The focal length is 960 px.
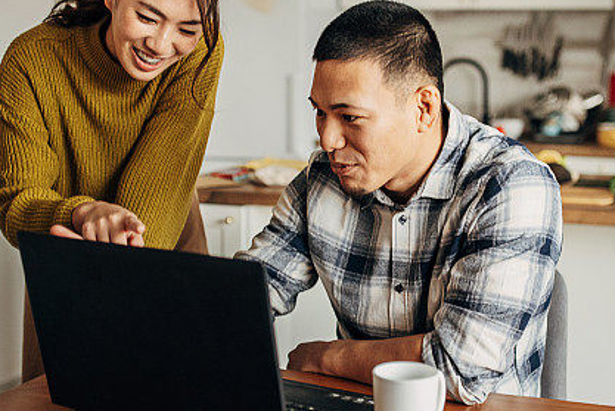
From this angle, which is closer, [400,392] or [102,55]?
[400,392]

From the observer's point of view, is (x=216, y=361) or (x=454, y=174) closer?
(x=216, y=361)

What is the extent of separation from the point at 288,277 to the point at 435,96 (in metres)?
0.42

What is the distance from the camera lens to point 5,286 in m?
3.73

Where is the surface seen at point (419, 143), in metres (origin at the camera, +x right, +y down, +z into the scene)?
(0.17, -0.09, 1.46)

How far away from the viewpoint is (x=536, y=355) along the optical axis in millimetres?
1512

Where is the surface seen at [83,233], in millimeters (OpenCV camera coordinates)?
(-328, 42, 1433)

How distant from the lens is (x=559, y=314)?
157 centimetres

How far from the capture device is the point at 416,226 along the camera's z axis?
1507mm

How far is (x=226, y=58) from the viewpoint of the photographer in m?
4.54

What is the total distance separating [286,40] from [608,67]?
168cm

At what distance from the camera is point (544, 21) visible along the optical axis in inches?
193

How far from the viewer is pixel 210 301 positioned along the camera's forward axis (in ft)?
3.20

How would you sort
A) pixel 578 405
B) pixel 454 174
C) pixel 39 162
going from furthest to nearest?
1. pixel 39 162
2. pixel 454 174
3. pixel 578 405

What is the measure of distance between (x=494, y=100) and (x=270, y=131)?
131 centimetres

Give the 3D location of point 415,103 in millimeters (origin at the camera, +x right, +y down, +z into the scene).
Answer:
(161, -152, 1426)

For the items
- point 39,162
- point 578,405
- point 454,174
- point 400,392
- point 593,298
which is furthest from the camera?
point 593,298

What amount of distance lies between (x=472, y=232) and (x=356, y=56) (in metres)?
0.31

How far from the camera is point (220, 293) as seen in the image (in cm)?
97

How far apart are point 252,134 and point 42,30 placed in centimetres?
273

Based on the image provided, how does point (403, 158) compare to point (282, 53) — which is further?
point (282, 53)

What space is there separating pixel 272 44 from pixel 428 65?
122 inches

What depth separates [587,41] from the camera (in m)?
4.84
